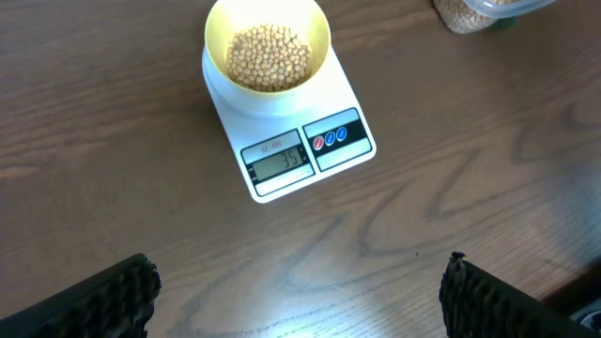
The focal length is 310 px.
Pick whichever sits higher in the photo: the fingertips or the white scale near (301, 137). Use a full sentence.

In the photo, the white scale near (301, 137) appears higher than the fingertips.

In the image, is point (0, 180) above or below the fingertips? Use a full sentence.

Point (0, 180) appears above the fingertips in the image.

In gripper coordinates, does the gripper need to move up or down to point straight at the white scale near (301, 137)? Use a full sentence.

For pointing at the white scale near (301, 137), the required vertical shift in the gripper's frame is down.

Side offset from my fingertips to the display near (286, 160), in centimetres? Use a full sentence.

Compared with the fingertips, the display near (286, 160) sits off to the side by 1.7 cm to the left.

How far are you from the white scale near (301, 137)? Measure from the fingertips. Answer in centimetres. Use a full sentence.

Distance from the claw tips to the white scale near (301, 137) is estimated at 25.2 cm.

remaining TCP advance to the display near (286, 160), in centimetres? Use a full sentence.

The remaining forward travel before the fingers are even with the display near (286, 160) is 23.3 cm.

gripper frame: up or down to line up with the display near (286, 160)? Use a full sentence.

In the tool frame, pointing straight at the display near (286, 160) requires the gripper to move down.

